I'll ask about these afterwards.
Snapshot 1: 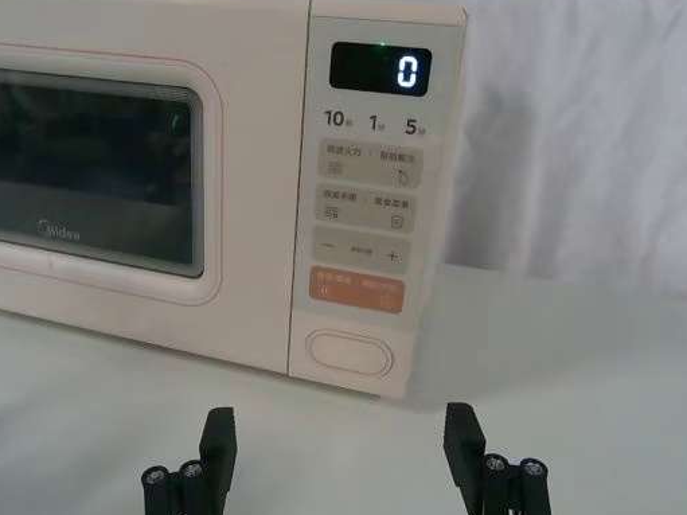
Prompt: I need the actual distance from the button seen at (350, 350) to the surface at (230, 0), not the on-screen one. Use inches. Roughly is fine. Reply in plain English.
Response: The distance is about 9 in.

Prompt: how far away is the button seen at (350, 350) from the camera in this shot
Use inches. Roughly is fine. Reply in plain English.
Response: It's roughly 14 in from the lens.

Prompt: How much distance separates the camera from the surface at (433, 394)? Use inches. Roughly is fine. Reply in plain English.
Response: 15 in, roughly.

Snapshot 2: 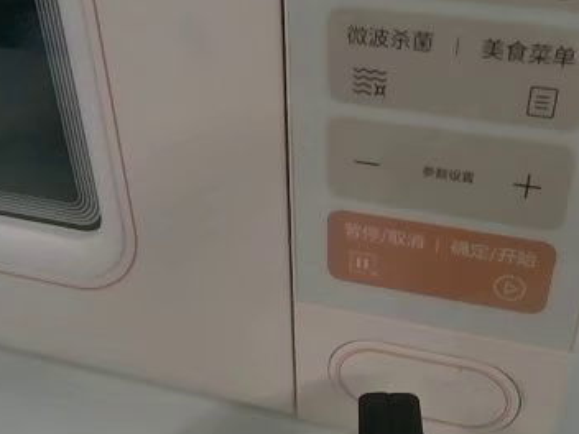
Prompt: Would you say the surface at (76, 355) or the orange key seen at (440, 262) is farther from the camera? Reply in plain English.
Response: The surface at (76, 355) is the more distant one.

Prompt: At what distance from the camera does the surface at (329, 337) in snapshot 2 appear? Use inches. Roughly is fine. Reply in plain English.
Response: Approximately 8 in.

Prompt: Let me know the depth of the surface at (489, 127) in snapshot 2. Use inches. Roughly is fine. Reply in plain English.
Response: Close to 6 in.

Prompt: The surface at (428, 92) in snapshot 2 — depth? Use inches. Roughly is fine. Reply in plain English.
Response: Depth: 6 in.

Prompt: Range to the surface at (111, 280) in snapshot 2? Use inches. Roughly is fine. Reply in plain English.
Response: Depth: 8 in.

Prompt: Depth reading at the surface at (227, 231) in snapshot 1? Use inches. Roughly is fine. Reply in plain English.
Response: Maybe 13 in.

